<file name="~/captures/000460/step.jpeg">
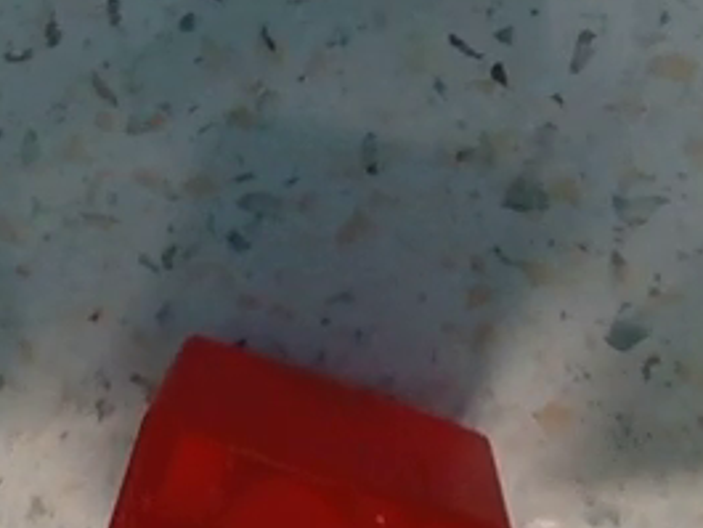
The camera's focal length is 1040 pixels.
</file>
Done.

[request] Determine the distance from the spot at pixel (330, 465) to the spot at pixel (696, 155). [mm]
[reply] about 46 mm
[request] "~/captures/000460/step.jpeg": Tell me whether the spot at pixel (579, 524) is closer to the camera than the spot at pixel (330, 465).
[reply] no
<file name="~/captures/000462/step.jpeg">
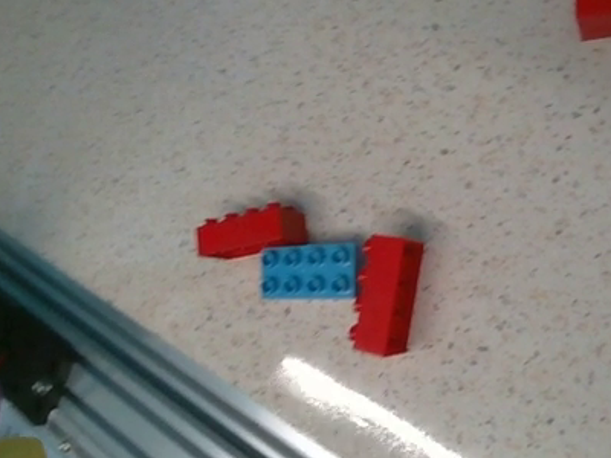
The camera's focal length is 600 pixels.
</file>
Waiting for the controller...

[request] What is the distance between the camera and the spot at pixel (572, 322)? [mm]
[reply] about 292 mm
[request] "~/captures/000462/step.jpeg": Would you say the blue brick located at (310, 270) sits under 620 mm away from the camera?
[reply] yes
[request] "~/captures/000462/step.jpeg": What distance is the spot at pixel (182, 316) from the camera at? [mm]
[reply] about 422 mm
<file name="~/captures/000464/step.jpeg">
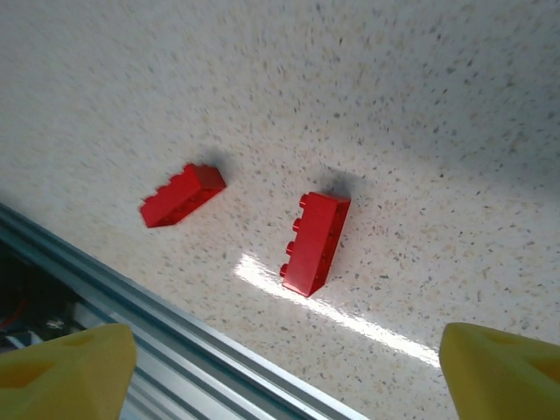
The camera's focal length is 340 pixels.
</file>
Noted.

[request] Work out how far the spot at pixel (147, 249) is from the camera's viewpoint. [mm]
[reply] about 312 mm
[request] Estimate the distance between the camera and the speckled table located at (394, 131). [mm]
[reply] about 213 mm
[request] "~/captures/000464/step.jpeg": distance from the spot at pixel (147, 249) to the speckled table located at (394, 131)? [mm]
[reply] about 232 mm
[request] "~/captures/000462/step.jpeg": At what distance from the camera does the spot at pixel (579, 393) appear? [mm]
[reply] about 286 mm
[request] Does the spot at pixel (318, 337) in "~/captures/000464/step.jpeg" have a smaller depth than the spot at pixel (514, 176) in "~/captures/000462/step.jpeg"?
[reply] yes
